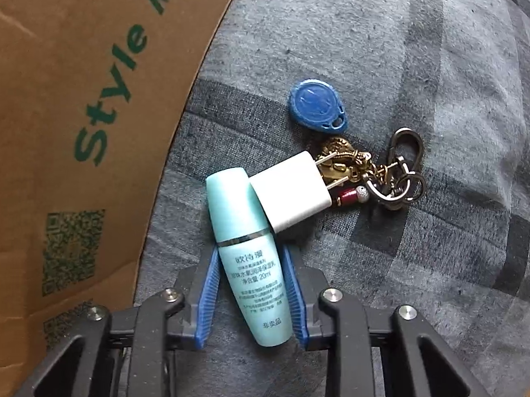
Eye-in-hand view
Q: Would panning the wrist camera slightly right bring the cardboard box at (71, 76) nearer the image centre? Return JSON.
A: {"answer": "no"}
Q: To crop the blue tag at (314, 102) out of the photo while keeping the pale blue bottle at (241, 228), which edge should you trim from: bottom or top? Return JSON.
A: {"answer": "top"}
